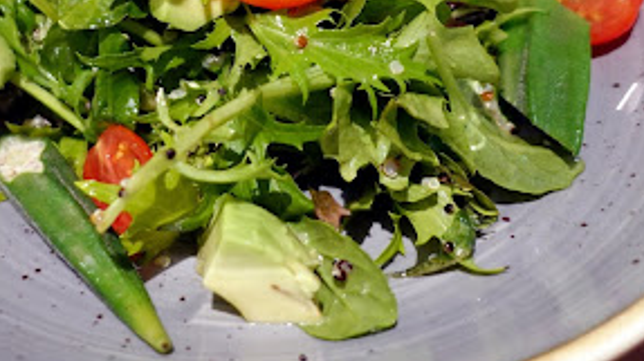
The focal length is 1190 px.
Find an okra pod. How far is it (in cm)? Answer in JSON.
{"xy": [75, 229], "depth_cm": 28.3}
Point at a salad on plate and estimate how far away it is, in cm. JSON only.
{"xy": [256, 52], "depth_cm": 29.3}
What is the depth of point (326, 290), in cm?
26.4
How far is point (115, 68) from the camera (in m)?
0.307
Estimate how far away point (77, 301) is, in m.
0.268
